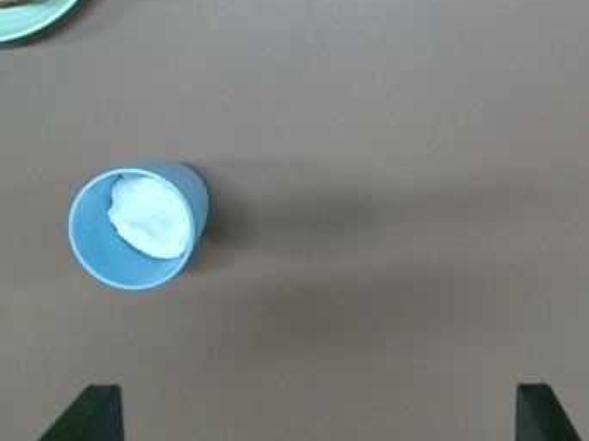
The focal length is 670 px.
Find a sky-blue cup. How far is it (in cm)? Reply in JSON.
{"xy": [123, 267], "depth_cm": 45.4}
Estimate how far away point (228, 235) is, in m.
0.533
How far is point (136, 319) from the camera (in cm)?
54.1
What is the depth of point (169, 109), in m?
0.518
